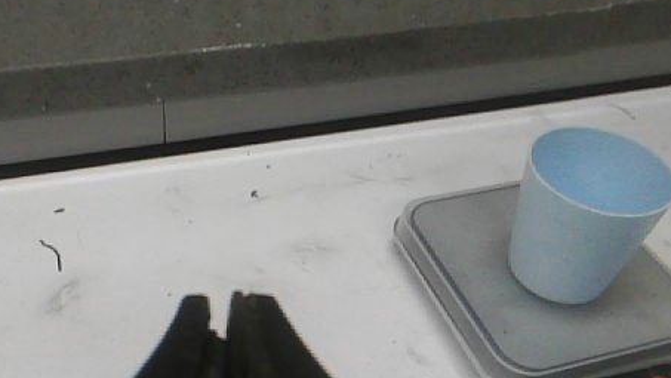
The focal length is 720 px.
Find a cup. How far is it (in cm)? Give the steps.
Location: (594, 189)
Opposite edges: (526, 287), (625, 139)
Size in the image = √((625 - 526)² + (287 - 139)²) = 178 px
True size ≈ 10.1 cm
Distance from the camera = focal length · true size / size in the image = 720 · 10.1 / 178 = 40.9 cm
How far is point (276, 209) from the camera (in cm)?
54.7
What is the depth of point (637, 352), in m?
0.41
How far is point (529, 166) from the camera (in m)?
0.40
